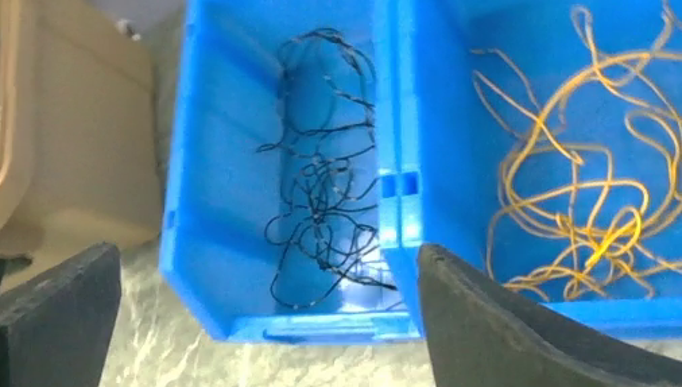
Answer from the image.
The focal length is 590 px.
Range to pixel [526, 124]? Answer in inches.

15 inches.

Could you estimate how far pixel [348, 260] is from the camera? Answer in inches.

16 inches.

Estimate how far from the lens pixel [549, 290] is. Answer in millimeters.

344 millimeters.

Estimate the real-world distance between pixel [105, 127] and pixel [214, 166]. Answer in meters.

0.13 meters.

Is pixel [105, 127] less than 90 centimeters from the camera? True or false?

True.

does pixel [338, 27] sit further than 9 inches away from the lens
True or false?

True.

